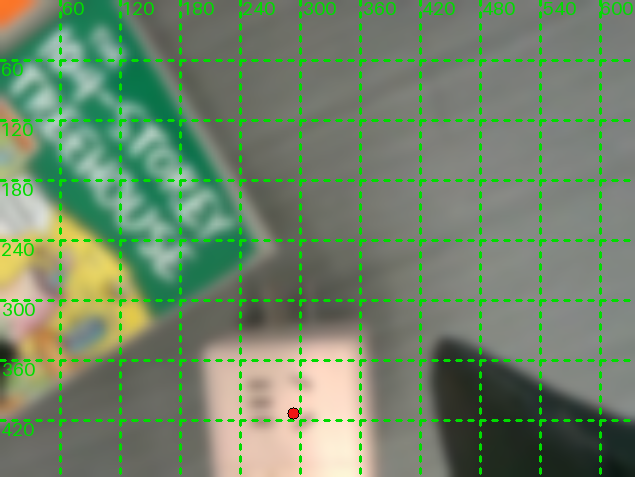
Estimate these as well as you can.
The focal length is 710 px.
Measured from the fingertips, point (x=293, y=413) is 10 cm away.
